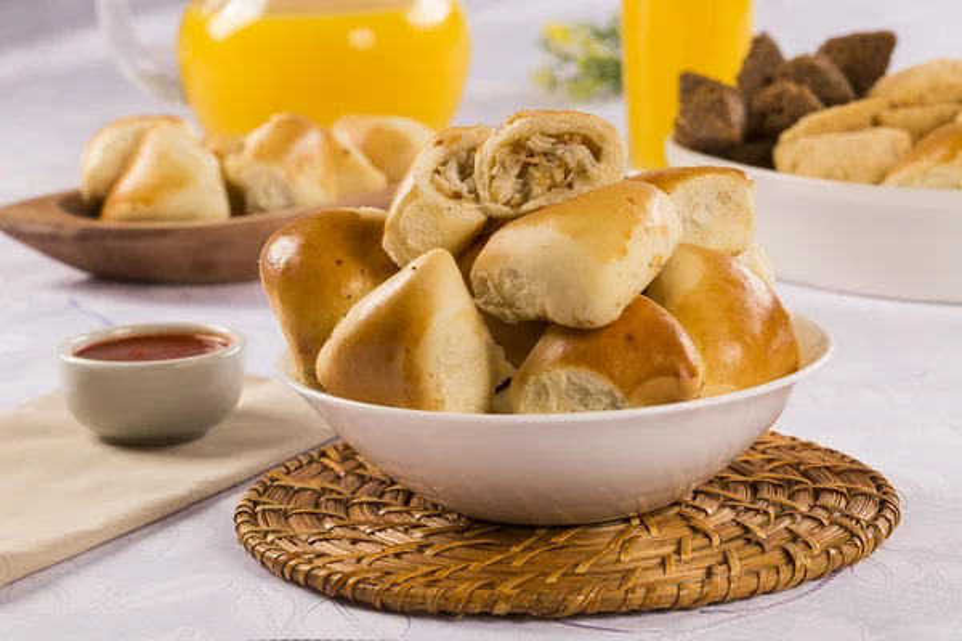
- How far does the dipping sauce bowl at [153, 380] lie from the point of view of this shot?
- 89 cm
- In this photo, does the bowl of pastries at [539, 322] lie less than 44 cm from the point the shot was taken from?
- Nope
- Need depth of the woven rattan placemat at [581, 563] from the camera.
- 73 cm
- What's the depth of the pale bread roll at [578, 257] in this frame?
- 72 cm
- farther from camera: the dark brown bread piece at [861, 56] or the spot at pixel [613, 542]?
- The dark brown bread piece at [861, 56]
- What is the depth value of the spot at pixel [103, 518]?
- 80 cm
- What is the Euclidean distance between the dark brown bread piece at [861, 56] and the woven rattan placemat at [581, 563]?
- 67 cm
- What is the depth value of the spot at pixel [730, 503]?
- 79 cm
